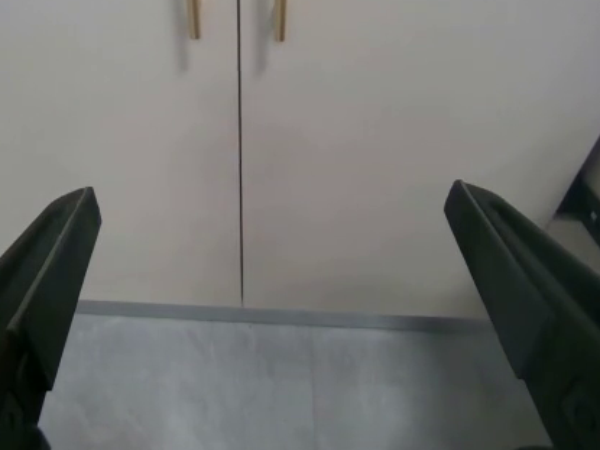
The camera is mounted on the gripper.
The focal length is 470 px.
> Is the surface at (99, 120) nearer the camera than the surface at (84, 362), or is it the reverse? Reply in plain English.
The surface at (99, 120) is closer.
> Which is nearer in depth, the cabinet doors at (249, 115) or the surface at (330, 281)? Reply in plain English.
The cabinet doors at (249, 115) sit closer.
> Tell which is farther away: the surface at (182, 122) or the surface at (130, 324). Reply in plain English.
The surface at (130, 324) is the farther one.
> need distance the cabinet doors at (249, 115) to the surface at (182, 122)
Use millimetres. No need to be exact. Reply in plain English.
Somewhere around 73 millimeters.
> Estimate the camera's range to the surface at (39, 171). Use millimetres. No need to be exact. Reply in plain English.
Maybe 537 millimeters.
